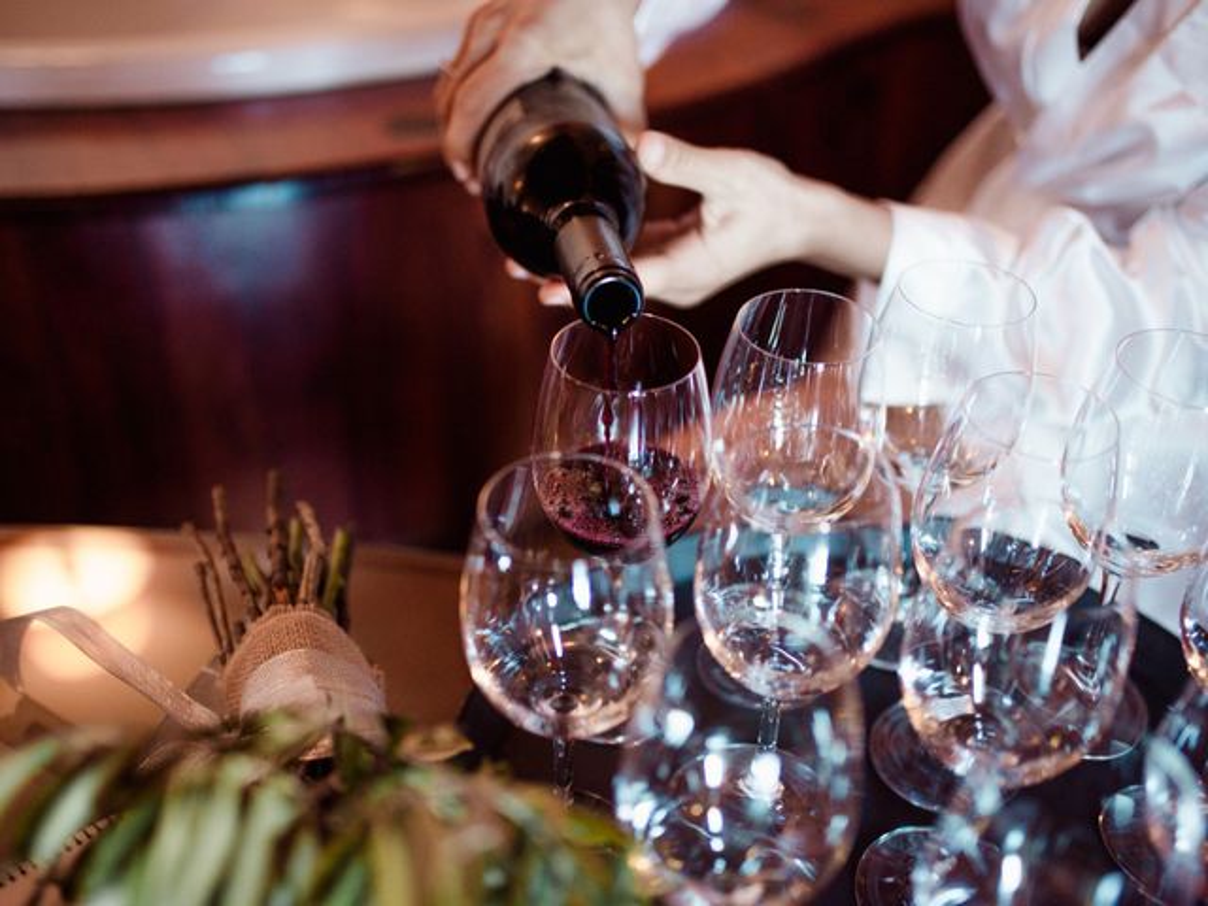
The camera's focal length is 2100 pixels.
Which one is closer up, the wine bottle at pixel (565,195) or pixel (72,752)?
pixel (72,752)
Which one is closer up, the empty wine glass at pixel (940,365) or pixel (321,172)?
the empty wine glass at pixel (940,365)
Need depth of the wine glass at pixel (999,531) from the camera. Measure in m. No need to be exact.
0.89 m
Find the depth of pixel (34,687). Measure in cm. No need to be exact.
93 cm
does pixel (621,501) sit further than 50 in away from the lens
no
